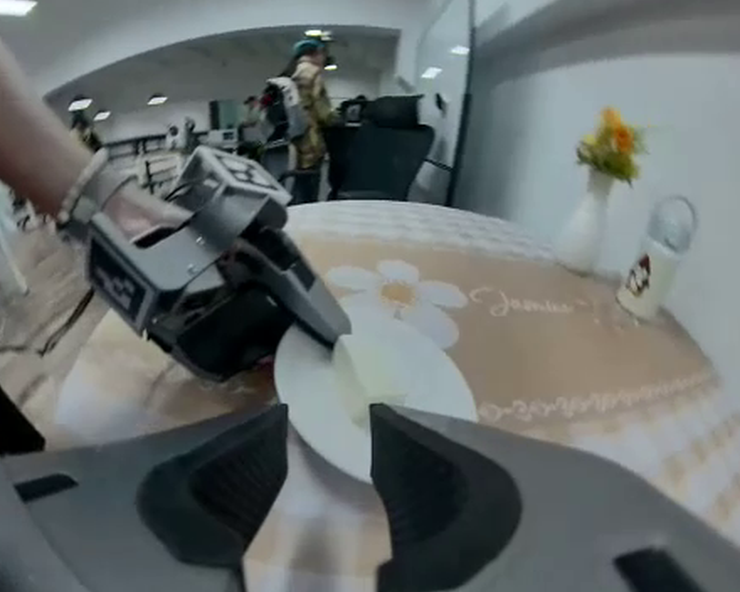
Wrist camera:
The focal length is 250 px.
Q: Camera-wise, the surface at column 143, row 365 or the surface at column 337, row 212, which is closer? Tell me briefly.
A: The surface at column 143, row 365.
Q: Estimate depth: the surface at column 143, row 288. No need to be exact. Tell me briefly.
A: Roughly 4 inches.
Q: Between the surface at column 295, row 397 and the surface at column 503, row 337, what's closest to the camera? Tell me briefly.
A: the surface at column 295, row 397
Q: Can you tell how far the surface at column 231, row 98 is from the camera? No need to be exact. Tell me briefly.
A: Close to 130 inches.
Q: From the surface at column 337, row 212, how far is the surface at column 295, row 397? No need to be exact. Tell me briefly.
A: 19 inches or so.
